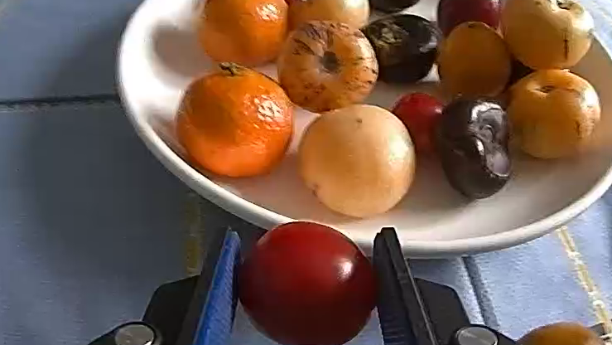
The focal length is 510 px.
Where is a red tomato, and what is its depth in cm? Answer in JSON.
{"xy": [306, 287], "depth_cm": 10.8}
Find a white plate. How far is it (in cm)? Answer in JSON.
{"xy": [160, 55], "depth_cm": 24.9}
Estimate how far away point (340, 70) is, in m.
0.203
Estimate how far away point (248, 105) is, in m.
0.188
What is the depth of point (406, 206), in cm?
19.9
